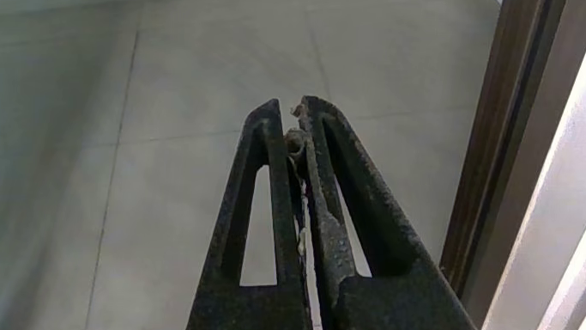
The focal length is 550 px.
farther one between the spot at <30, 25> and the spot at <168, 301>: the spot at <30, 25>
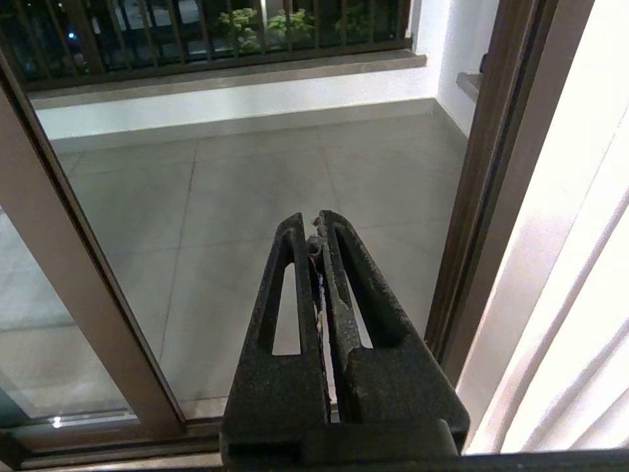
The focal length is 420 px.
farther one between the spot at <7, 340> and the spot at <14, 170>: the spot at <7, 340>
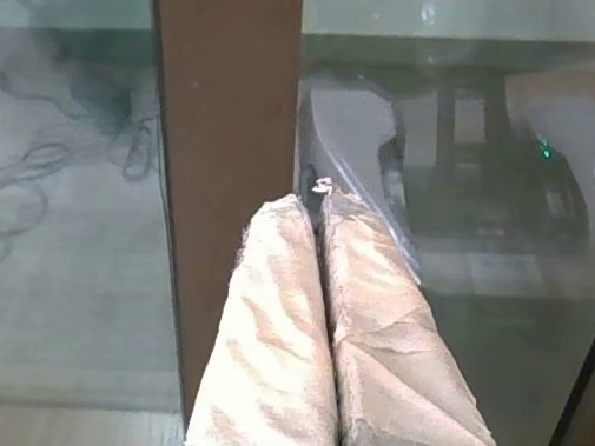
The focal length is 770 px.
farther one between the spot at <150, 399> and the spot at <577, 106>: the spot at <150, 399>
